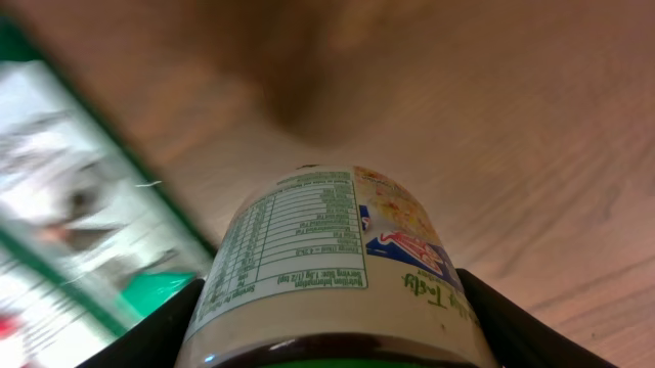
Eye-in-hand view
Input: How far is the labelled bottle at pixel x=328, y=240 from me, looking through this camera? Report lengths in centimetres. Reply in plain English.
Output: The z-distance from the camera to the labelled bottle at pixel x=328, y=240 is 7.1 centimetres.
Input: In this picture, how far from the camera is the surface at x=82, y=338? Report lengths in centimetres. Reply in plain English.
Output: In this image, the depth of the surface at x=82, y=338 is roughly 19.3 centimetres.
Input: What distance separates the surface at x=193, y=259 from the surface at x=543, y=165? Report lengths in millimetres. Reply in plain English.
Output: The surface at x=193, y=259 and the surface at x=543, y=165 sit about 219 millimetres from each other.
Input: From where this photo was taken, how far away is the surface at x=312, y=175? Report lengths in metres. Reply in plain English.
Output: Along the camera's viewing axis, the surface at x=312, y=175 is 0.092 metres out.
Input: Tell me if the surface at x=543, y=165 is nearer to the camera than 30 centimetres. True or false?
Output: true
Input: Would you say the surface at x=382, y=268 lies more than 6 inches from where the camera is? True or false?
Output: false
